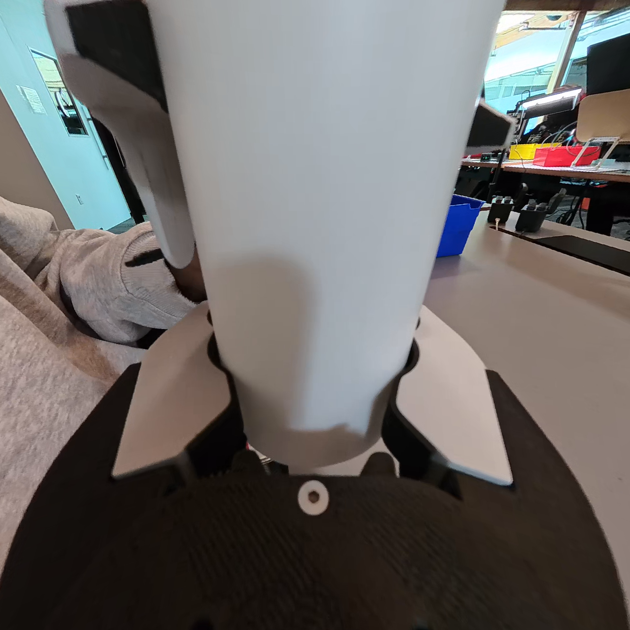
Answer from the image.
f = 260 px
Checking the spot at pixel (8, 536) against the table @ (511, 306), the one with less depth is the spot at pixel (8, 536).
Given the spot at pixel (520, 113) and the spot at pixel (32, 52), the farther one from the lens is the spot at pixel (32, 52).
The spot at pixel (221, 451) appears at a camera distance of 0.071 m.
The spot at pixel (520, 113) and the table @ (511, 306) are 2.206 m apart.
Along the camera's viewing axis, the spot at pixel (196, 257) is 0.197 m out.
